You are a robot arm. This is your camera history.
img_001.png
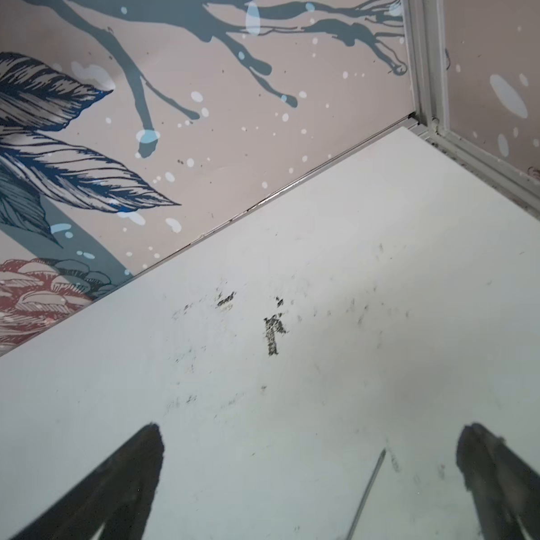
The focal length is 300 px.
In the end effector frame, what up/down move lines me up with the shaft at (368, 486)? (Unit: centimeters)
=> down 14.3 centimeters
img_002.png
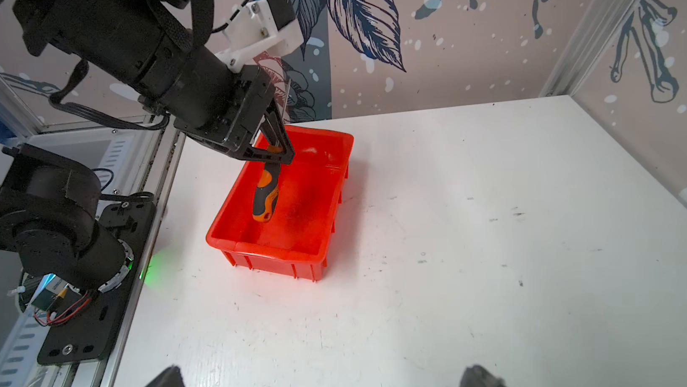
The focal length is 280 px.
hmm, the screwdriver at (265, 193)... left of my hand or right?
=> left
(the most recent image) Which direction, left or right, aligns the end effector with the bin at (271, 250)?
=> left
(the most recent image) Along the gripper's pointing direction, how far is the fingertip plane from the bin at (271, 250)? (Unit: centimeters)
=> approximately 18.7 centimeters
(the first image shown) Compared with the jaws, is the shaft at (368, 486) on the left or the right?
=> right
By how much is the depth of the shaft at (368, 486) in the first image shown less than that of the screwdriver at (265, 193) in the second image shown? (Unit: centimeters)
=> 8.6 centimeters
